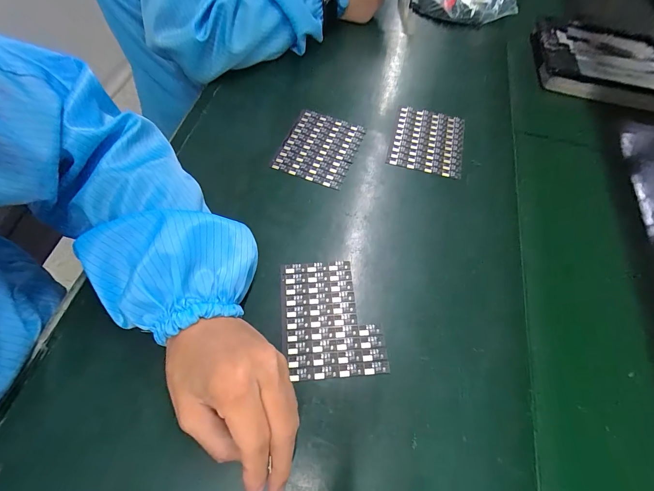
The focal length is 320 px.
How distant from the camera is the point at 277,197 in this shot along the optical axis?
1.081ft

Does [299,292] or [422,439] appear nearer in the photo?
[422,439]

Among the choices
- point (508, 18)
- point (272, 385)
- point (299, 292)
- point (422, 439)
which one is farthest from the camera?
point (508, 18)

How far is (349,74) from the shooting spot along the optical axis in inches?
17.20

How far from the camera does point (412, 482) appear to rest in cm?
21.7

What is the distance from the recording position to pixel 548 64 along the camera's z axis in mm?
465

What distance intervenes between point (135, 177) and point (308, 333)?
18.6 centimetres

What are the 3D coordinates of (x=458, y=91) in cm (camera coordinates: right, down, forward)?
(20.1, -23.5, 48.3)

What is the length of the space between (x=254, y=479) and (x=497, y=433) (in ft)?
0.58

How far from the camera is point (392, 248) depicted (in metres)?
0.31

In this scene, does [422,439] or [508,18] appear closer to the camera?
[422,439]

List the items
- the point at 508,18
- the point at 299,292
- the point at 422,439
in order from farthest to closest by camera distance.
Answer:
the point at 508,18 > the point at 299,292 > the point at 422,439

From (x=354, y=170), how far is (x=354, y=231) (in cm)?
8.0

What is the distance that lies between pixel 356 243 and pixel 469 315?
0.394ft

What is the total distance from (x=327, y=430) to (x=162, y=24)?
0.46 m

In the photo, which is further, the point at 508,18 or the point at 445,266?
the point at 508,18

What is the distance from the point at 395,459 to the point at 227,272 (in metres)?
0.18

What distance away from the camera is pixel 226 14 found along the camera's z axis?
351mm

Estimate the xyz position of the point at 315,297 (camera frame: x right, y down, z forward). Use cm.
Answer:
(-1.0, 4.6, 27.9)

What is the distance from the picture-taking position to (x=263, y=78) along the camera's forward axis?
497 mm

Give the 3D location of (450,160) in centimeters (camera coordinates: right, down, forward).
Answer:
(14.2, -9.8, 36.5)

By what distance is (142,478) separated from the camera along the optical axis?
8.51 inches

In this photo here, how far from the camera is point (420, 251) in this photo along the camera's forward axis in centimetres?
30.7
